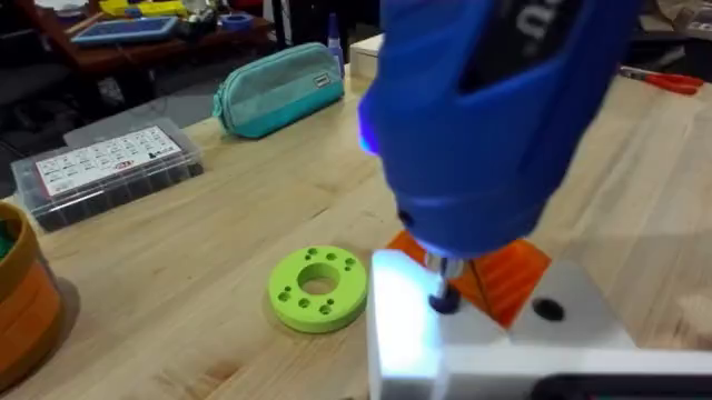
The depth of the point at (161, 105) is 150 cm.
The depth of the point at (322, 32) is 230 cm.
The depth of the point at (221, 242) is 43 cm.
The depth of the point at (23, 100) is 193 cm.
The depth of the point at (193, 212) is 47 cm.
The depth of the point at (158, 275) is 40 cm.
